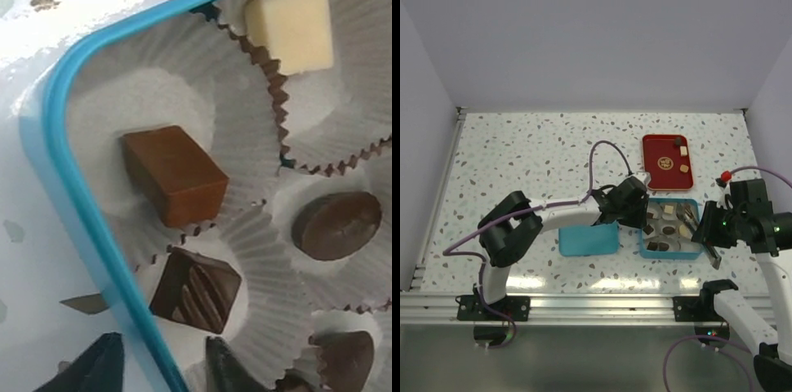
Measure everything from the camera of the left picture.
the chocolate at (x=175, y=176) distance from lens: 0.148 m.
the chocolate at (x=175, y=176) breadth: 0.023 m.
